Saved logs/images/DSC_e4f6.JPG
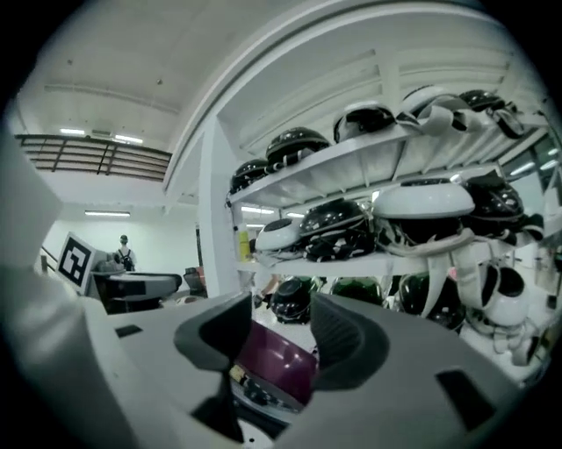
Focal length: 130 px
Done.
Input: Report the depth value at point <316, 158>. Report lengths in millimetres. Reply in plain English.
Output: I'd say 466 millimetres.
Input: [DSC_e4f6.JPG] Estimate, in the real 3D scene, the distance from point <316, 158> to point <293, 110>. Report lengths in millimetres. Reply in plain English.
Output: Roughly 1197 millimetres.
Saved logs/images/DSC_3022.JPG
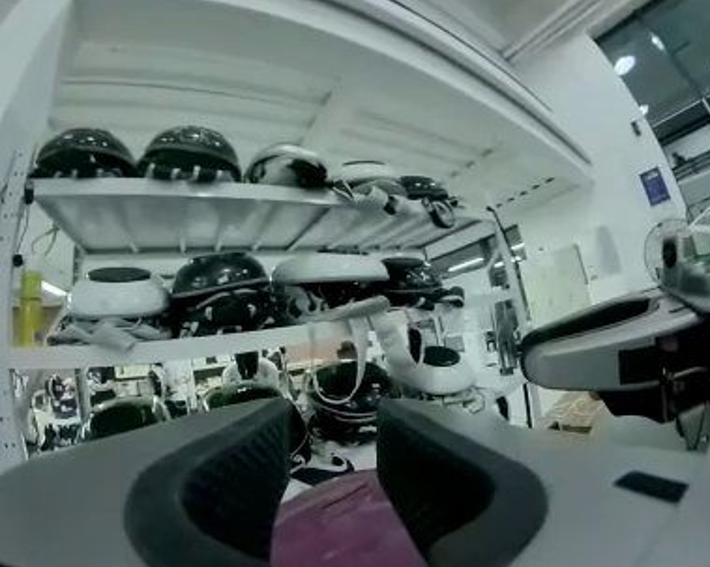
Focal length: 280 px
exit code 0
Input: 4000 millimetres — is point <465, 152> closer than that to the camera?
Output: yes
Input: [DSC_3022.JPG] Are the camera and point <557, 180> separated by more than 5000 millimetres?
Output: no
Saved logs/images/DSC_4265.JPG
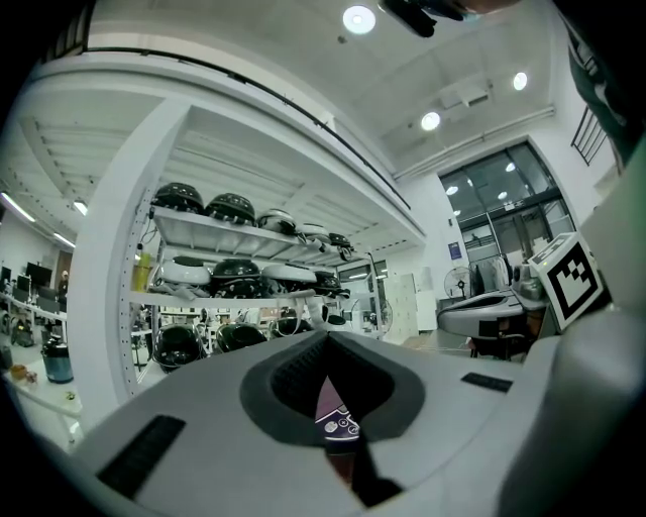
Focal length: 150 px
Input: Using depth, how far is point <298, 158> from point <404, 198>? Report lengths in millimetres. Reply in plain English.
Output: Roughly 4627 millimetres in a straight line.
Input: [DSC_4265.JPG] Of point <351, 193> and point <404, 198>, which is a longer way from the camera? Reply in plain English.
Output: That's point <404, 198>.
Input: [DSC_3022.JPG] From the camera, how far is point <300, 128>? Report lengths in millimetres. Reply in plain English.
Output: Looks like 1895 millimetres.
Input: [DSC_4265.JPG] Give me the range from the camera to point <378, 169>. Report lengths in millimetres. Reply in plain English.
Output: It's about 3856 millimetres away.
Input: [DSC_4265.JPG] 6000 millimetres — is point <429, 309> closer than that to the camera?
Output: yes
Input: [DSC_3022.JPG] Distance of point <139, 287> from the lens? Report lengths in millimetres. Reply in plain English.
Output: Looks like 615 millimetres.
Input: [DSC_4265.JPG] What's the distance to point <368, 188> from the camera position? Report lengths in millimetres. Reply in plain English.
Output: 1985 millimetres.
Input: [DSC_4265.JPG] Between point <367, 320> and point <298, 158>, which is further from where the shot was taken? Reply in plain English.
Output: My answer is point <367, 320>.
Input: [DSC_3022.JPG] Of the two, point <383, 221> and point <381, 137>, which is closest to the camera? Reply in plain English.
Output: It looks like point <383, 221> is nearer.
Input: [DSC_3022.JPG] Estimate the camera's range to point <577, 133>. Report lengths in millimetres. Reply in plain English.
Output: Around 3329 millimetres.
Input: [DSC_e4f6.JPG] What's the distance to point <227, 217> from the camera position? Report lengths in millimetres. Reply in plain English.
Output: Approximately 823 millimetres.
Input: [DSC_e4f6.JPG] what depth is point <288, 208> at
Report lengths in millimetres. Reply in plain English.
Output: Looks like 1222 millimetres.
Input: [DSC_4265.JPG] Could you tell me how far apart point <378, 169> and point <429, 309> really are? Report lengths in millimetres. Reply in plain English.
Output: About 4116 millimetres, straight-line.
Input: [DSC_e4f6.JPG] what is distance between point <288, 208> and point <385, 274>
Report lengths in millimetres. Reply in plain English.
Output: Close to 981 millimetres.
